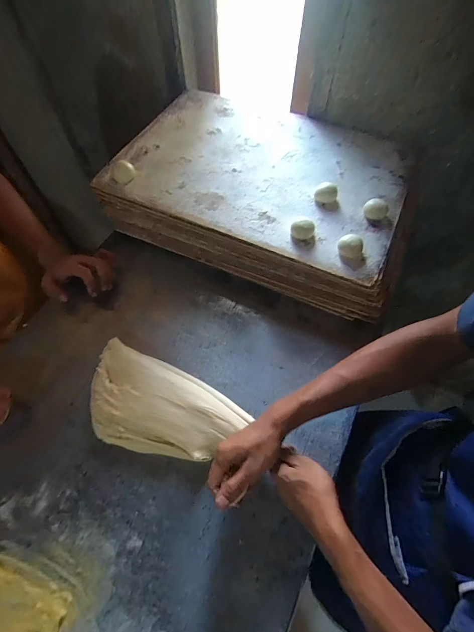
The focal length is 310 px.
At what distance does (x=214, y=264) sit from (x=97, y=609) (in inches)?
22.04

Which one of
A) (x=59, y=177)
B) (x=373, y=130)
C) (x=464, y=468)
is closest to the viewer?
(x=464, y=468)

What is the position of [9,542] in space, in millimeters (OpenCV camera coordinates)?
(-320, 317, 428)

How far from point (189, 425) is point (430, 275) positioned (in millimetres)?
871

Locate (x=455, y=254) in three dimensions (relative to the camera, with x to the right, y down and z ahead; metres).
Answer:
(0.627, -0.175, 0.877)

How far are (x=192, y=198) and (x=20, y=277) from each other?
0.386 m

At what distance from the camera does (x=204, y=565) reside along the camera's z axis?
0.411m

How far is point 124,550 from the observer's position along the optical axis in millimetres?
419

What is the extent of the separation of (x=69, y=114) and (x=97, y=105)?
0.545 feet

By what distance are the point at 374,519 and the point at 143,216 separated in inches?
26.09

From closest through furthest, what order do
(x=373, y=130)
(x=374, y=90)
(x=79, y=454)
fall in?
1. (x=79, y=454)
2. (x=374, y=90)
3. (x=373, y=130)

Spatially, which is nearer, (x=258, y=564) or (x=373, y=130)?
(x=258, y=564)

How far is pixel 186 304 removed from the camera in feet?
2.047

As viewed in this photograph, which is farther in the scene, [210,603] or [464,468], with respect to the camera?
[210,603]

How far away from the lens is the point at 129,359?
0.536 metres

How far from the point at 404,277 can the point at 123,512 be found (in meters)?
0.970

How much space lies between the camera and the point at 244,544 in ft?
1.393

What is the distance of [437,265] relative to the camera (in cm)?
91.3

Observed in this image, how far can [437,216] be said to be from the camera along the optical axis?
0.816 metres

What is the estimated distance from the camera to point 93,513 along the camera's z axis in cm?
44.4

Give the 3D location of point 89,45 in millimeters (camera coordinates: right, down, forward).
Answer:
(-447, -818, 925)

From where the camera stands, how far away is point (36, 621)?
15.17 inches

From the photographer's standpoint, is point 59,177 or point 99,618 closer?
point 99,618
